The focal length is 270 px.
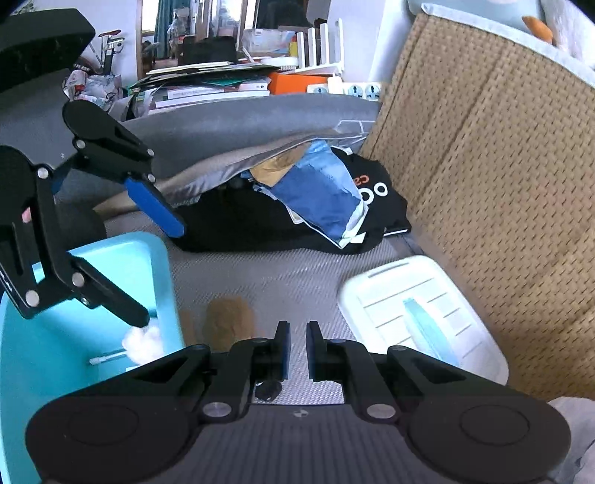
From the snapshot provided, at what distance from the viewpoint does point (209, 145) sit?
1.366 ft

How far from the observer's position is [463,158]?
0.364 m

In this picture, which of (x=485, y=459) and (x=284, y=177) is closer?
(x=485, y=459)

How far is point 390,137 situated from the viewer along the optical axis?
502 millimetres

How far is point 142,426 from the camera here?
0.143ft

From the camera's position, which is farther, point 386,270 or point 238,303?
point 386,270

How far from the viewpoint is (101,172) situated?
0.473 ft

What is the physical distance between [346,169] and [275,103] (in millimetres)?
178

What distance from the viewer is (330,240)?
42.1cm

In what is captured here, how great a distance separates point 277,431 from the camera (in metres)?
0.048

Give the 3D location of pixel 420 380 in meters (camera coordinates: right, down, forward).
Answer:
(0.034, 0.032, 0.066)

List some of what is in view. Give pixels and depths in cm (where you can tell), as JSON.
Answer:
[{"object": "grey mesh mat", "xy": [290, 283]}, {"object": "white cotton ball", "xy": [145, 344], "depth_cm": 23.4}]

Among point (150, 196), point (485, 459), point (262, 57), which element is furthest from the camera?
point (262, 57)

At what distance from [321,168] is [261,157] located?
10.0 centimetres

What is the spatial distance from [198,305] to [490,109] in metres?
0.514

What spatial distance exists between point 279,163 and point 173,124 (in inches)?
7.31

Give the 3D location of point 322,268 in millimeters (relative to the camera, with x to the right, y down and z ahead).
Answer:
(38, 7, 414)

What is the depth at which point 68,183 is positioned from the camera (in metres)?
0.324
